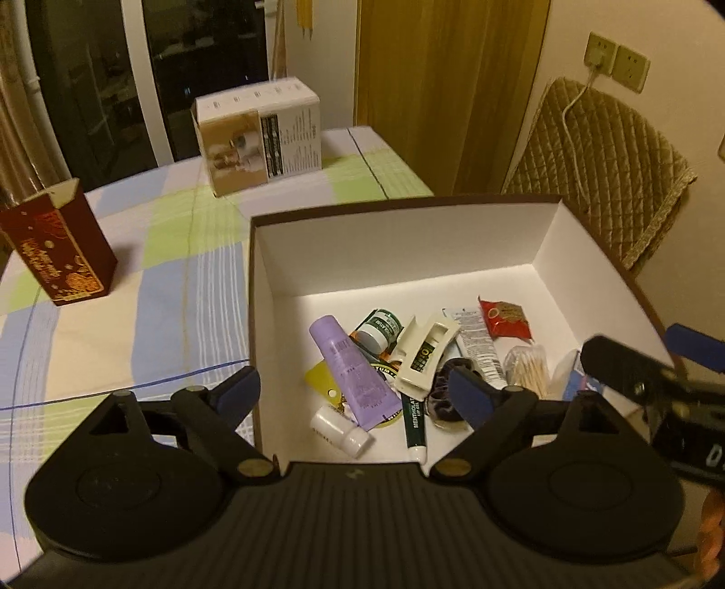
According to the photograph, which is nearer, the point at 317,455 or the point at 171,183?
the point at 317,455

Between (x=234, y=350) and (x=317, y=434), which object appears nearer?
(x=317, y=434)

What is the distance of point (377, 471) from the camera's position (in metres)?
0.06

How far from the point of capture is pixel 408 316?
36.8 cm

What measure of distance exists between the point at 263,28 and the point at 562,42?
1.26 meters

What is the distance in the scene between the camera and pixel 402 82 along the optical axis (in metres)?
0.62

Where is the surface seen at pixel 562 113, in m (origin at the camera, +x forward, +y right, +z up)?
(0.599, 0.482, 0.406)

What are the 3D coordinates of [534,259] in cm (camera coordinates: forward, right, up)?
(41.4, 24.4, 4.0)

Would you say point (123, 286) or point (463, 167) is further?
point (463, 167)

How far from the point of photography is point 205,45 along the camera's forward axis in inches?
52.75

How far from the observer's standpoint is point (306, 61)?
2.877ft

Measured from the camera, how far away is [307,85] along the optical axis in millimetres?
923

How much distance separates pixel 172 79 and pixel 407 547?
2.09 meters

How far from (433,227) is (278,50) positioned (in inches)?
49.50

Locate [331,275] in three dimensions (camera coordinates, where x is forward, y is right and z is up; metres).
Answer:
(0.364, -0.025, 0.015)

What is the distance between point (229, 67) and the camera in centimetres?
149.1

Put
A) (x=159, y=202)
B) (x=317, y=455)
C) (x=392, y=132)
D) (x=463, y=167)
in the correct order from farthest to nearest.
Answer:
(x=463, y=167) > (x=392, y=132) > (x=159, y=202) > (x=317, y=455)

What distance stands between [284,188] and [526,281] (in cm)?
38.7

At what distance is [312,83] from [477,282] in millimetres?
814

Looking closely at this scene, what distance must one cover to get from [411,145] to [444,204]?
0.52 m

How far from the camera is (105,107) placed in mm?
1295

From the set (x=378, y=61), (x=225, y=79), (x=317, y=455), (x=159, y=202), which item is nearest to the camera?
(x=317, y=455)

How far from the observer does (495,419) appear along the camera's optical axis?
8.0cm
